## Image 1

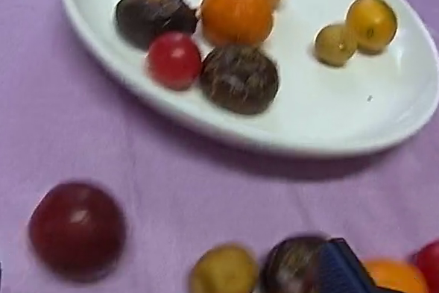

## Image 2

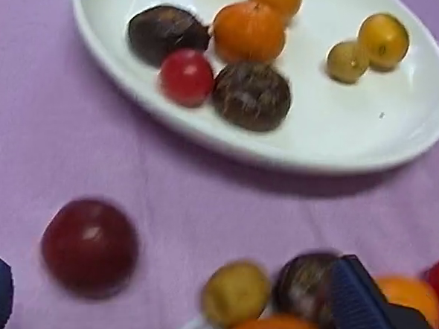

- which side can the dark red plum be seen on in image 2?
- Left.
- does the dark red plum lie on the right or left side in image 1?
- Left.
